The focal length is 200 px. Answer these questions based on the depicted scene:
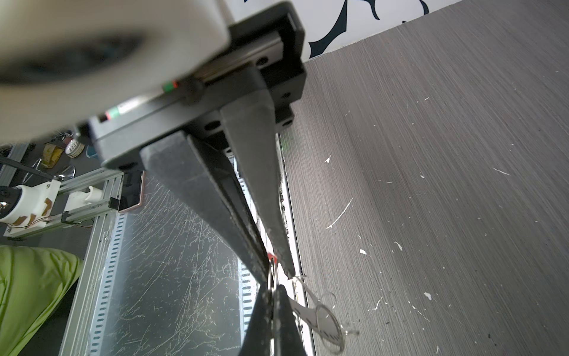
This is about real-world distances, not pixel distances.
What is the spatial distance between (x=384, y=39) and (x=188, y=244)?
27.87 inches

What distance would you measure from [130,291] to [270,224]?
0.54 meters

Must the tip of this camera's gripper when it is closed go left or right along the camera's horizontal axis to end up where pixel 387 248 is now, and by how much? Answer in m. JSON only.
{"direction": "right", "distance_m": 0.206}

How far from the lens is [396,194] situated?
38.0 cm

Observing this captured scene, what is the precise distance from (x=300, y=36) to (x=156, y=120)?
2.60 inches

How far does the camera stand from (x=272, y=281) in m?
0.09

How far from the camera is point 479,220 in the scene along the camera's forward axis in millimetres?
329

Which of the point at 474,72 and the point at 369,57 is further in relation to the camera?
the point at 369,57

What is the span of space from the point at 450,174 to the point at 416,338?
0.27 meters

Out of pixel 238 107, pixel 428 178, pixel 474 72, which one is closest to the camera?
pixel 238 107

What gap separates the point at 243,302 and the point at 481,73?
663 millimetres

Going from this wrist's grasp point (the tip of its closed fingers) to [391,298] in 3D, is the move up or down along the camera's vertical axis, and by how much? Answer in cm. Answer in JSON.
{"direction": "down", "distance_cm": 13.0}

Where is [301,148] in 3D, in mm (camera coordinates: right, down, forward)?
(72, -71, 481)

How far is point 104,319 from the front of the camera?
45.6 centimetres

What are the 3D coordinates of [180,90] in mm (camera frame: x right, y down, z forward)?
(-36, -33, 79)

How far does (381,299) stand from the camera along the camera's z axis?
12.87 inches

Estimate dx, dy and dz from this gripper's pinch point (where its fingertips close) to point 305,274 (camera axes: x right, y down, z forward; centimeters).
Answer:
(6.5, 11.6, 28.0)

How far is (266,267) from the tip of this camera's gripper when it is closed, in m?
0.01

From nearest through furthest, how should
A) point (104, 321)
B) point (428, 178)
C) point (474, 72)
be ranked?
point (428, 178)
point (474, 72)
point (104, 321)

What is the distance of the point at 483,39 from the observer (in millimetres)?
451

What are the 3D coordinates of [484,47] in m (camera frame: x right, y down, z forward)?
(0.474, -0.277, 0.443)

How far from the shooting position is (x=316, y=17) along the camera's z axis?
0.56 meters

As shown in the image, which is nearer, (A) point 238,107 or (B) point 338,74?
(A) point 238,107

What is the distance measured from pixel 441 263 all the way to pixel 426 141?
0.22 metres

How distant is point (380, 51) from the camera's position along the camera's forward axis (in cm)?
52.3

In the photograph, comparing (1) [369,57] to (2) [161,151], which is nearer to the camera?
(2) [161,151]

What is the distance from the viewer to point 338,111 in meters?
0.49
